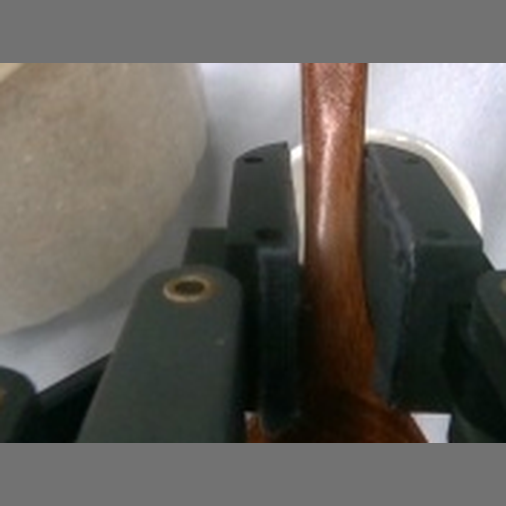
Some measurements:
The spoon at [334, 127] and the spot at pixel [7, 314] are 15.9cm apart.
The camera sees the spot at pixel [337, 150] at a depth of 9.8cm.
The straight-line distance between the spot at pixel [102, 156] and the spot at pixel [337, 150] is 10.8cm.
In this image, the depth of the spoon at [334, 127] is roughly 9.8cm.
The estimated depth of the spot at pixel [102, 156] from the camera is 18.8cm.
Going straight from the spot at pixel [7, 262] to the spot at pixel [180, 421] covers 14.9cm.
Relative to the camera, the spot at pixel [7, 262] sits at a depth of 19.2cm.
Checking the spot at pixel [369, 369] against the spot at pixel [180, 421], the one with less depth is the spot at pixel [180, 421].
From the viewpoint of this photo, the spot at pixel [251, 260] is 8.8cm away.
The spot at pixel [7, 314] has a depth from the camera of 21.8cm.
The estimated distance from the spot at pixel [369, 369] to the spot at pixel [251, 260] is 2.7cm.
